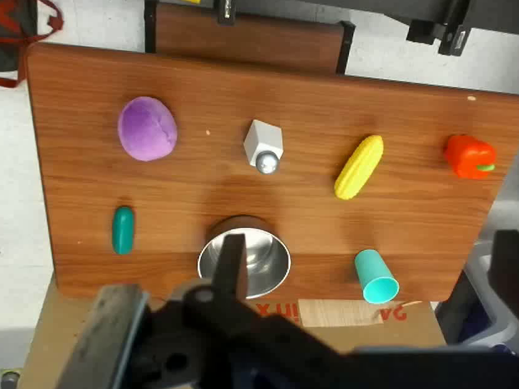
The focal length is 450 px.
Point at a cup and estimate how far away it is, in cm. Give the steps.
Location: (376, 278)
Edge pixels: (370, 249), (384, 303)
Apparent size = √((384 - 370)² + (303 - 249)²) = 56 px
Real size ≈ 7.9 cm
Distance from the camera = focal length × real size / apparent size = 450 × 7.9 / 56 = 63.5 cm
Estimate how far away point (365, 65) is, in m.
1.266
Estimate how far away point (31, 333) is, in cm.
162.3
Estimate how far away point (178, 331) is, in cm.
11.1
